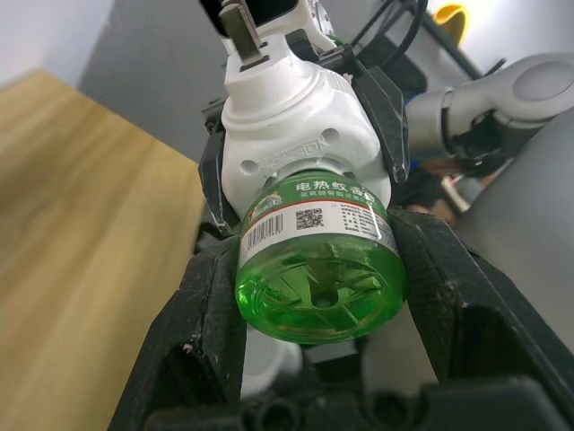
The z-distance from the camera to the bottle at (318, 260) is 7.6 centimeters.
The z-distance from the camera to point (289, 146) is 10.8 centimeters.
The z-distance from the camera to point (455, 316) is 6.2 centimeters.
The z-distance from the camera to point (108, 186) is 39.9 centimeters.
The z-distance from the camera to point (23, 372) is 24.5 centimeters.
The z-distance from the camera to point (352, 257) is 7.6 centimeters.
